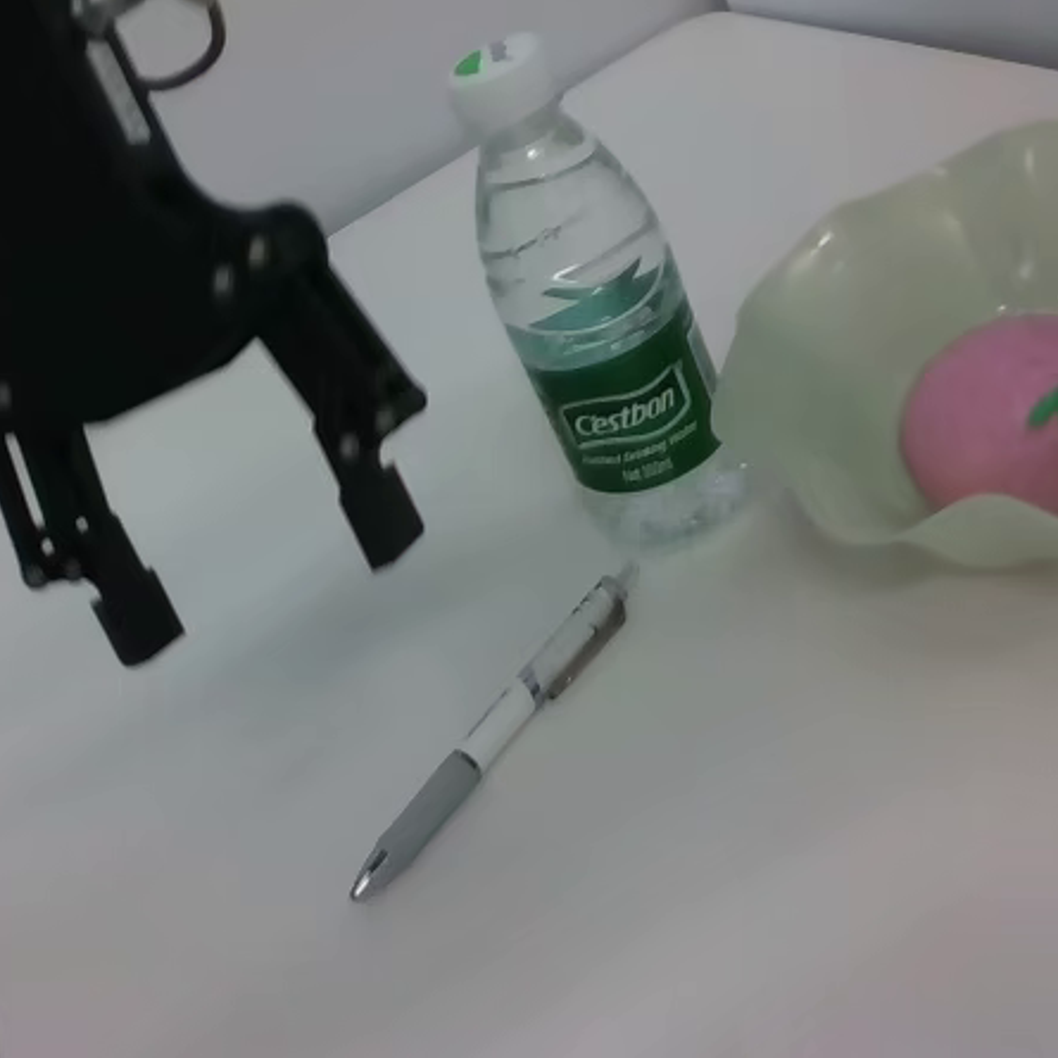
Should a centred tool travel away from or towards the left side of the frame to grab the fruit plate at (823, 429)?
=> Away from.
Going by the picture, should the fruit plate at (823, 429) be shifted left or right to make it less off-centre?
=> Left.
